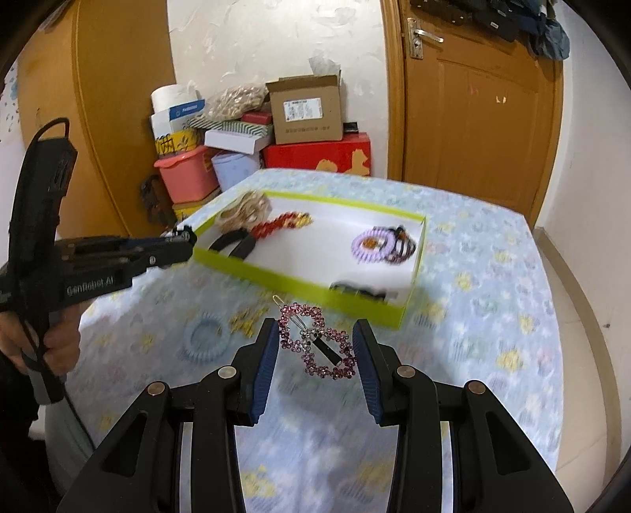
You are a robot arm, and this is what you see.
[request] What's the difference between how far the tray near [363, 312] is and how far the pink rhinestone hair clip near [316, 341] is from the camera? Roughly is fine. Spell it out.
[reply] eighty-five millimetres
[request] Is point [118, 173] further away from the camera than point [261, 336]?
[reply] yes
[request] Taking point [382, 356] as the reference, how far behind it is point [234, 287] in depth? Roughly is fine. Spell it out.
[reply] one hundred seventy-five millimetres
[request] Depth reading at point [390, 345]? Roughly is fine. Spell it out.
[reply] one hundred ninety-two millimetres
[request] Which is closer: point [298, 185], point [285, 366]?
[reply] point [285, 366]
[request] Estimate the real-world distance between the tray near [363, 312] and point [261, 336]. Roughly is fine. Spell it out.
[reply] one hundred twenty-four millimetres
